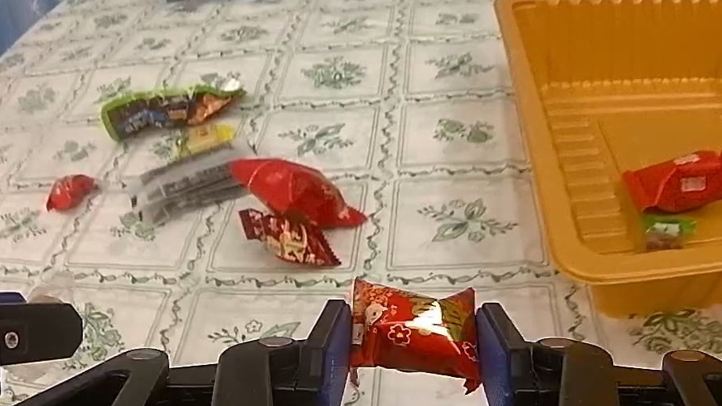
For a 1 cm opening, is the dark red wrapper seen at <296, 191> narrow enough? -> no
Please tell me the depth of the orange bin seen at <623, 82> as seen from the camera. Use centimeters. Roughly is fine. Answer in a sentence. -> From where the picture was taken, the orange bin seen at <623, 82> is about 43 cm away.
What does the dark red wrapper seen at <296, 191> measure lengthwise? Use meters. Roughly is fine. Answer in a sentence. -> The actual length of the dark red wrapper seen at <296, 191> is close to 0.07 m.
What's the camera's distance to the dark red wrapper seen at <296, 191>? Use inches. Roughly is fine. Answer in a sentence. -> The distance from the camera to the dark red wrapper seen at <296, 191> is 12 in.
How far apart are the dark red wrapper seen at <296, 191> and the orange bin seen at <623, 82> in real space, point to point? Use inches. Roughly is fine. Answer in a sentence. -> Measured in 3D, the distance from the dark red wrapper seen at <296, 191> to the orange bin seen at <623, 82> is 10 in.
